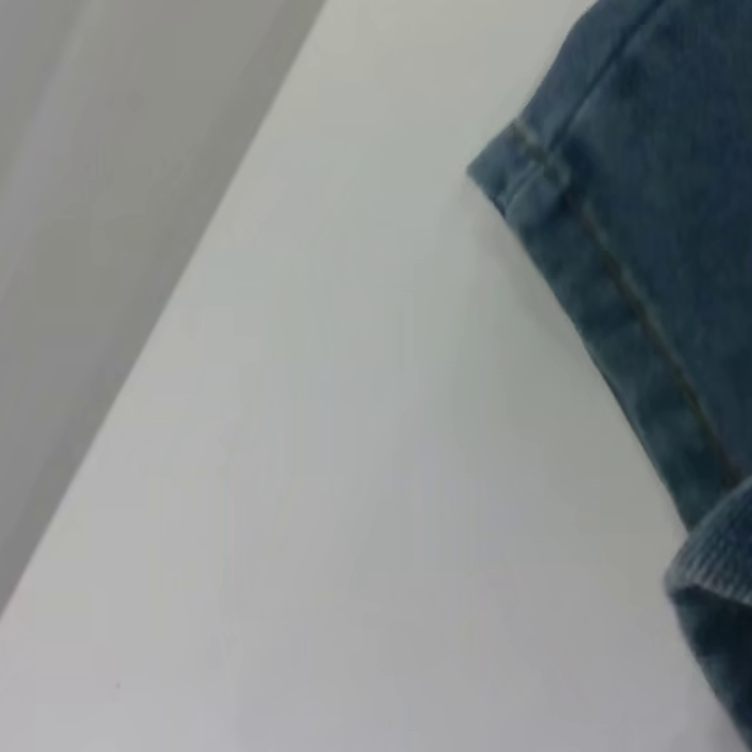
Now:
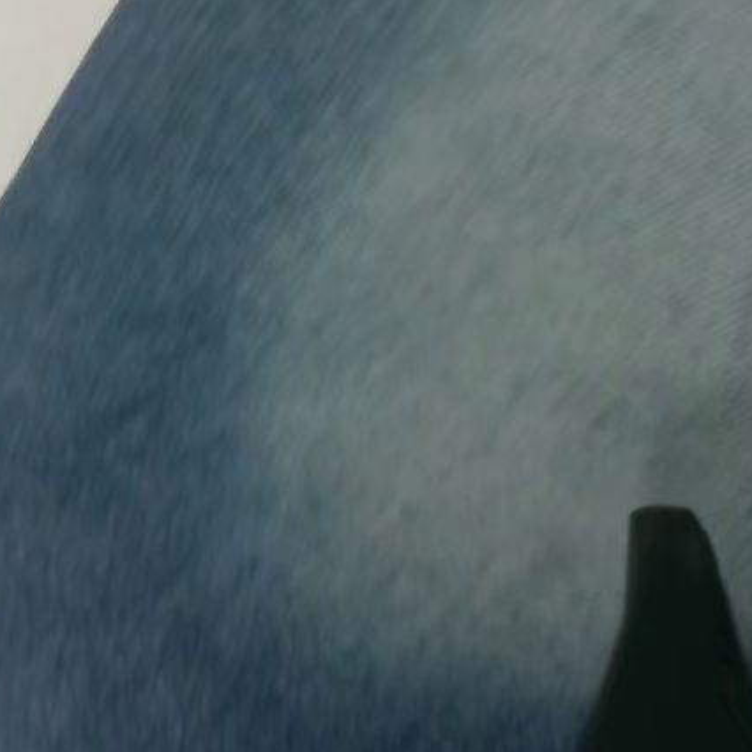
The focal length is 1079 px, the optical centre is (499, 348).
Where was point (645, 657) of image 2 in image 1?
on the gripper
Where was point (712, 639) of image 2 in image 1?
on the gripper
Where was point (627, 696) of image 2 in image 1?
on the gripper
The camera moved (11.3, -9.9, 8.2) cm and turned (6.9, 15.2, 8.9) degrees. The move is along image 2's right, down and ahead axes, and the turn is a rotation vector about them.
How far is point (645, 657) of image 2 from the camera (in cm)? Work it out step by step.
In image 1: it moves with the camera, so can't triangulate
Estimated depth ≈ 9.3 cm
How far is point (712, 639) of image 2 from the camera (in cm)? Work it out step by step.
In image 1: it moves with the camera, so can't triangulate
Estimated depth ≈ 9.6 cm
